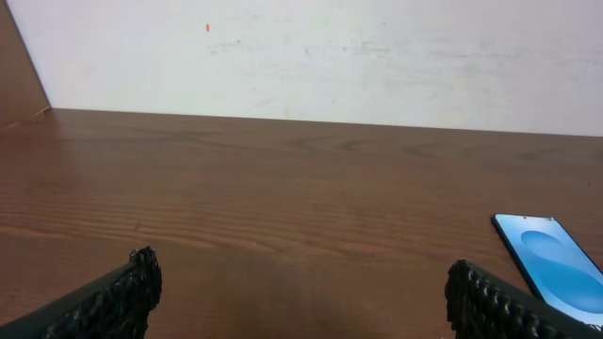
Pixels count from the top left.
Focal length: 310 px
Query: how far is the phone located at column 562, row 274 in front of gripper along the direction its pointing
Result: 5.8 inches
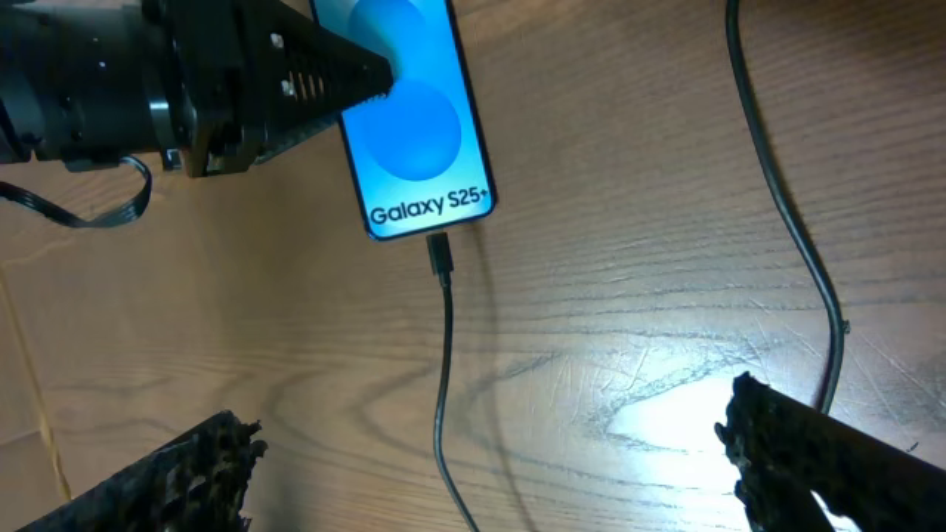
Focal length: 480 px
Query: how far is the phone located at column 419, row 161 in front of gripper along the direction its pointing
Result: 7.6 inches
